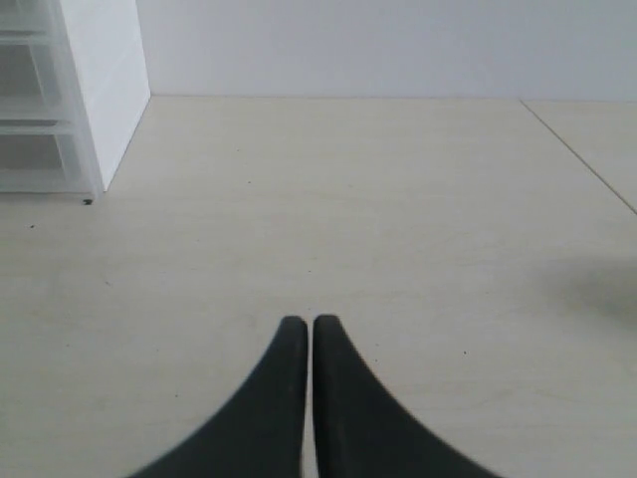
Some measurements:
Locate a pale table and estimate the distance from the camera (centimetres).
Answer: (417, 218), 45.5 cm
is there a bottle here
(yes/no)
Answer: No
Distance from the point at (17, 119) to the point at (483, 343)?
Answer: That's roughly 40.9 cm.
